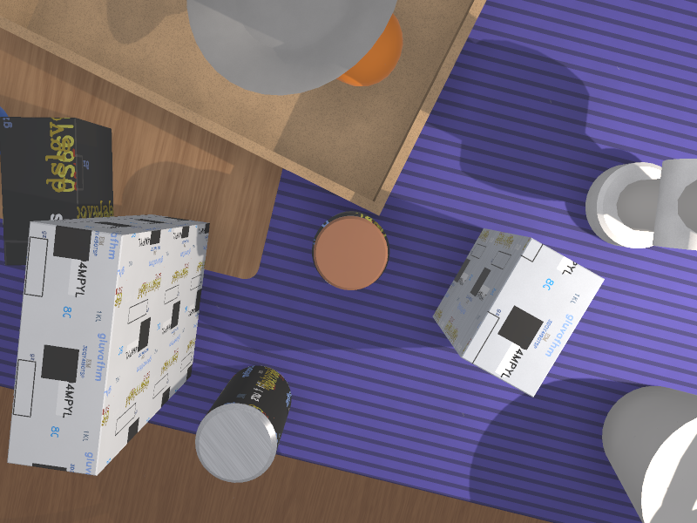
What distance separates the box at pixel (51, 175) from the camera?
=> 50.9 cm
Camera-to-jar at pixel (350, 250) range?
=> 48.0 cm
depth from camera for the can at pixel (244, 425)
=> 48.2 cm
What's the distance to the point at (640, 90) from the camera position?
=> 57.3 cm
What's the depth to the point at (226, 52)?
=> 51.0 cm
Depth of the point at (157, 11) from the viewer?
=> 56.6 cm
